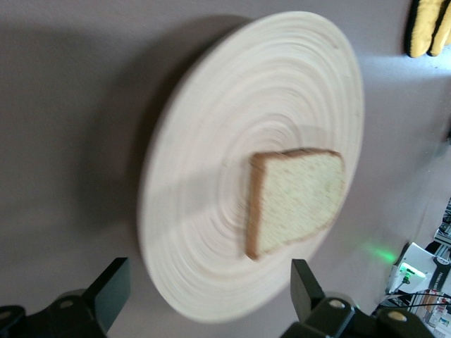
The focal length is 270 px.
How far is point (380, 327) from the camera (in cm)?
9.7
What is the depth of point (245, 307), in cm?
34.9
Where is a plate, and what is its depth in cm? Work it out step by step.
Pixel: (277, 86)
Opposite edges: (178, 311), (320, 16)
Size in the image = √((320 − 178)² + (311 − 16)²) = 327 px
True size ≈ 31.5 cm
Depth = focal length × true size ÷ size in the image = 270 × 31.5 ÷ 327 = 26.0 cm
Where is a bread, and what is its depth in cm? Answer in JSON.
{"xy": [297, 196], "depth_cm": 31.5}
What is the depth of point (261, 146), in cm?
28.5
